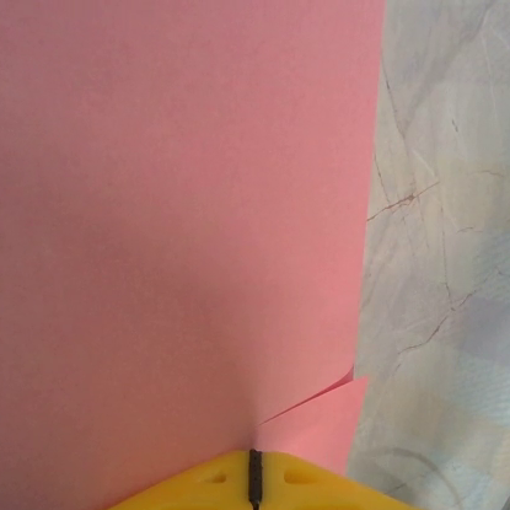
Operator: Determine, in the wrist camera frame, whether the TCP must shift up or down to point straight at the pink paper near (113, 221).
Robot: Go up to aim at the pink paper near (113, 221).
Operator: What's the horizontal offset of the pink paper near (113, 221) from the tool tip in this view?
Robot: From here, 0.018 m to the left.
